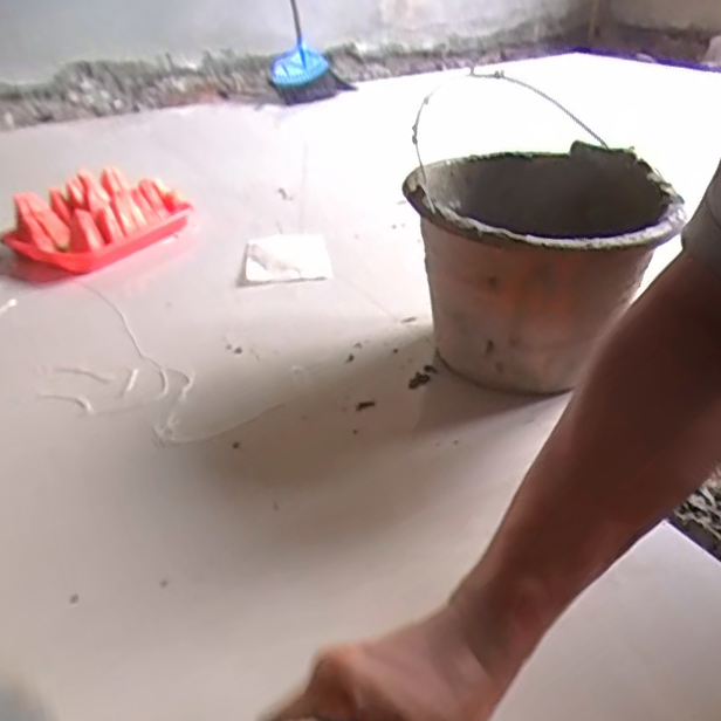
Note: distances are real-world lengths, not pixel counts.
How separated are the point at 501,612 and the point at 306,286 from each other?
2.198ft

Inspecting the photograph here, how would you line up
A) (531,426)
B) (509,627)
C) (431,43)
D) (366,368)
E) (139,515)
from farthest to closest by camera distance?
(431,43)
(366,368)
(531,426)
(139,515)
(509,627)

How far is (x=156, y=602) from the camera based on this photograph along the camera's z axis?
1.584 feet

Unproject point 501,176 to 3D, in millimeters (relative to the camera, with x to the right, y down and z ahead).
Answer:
(160, -209, 757)

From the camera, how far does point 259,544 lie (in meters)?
0.528

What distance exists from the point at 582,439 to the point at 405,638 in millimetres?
128

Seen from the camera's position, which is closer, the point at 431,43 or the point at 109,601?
the point at 109,601

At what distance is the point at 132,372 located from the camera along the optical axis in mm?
737

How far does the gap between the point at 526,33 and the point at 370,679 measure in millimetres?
2731

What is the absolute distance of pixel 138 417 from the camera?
672mm

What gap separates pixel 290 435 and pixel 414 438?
0.389ft

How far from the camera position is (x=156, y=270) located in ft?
3.614

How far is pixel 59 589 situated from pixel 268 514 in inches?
6.43

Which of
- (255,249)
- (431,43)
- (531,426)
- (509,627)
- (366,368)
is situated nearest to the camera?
(509,627)

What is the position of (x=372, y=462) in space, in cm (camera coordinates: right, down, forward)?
(1.1, 9.3, 60.5)

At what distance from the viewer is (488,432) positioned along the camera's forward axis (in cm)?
63.4

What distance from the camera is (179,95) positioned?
6.763ft

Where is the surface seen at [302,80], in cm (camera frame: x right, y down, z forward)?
(-15.9, -76.9, 182.6)

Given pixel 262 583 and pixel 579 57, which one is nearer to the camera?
pixel 262 583

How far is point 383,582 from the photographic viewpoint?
19.52 inches

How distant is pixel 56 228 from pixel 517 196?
74.0 cm

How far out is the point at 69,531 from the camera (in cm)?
54.3

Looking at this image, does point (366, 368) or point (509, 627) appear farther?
point (366, 368)
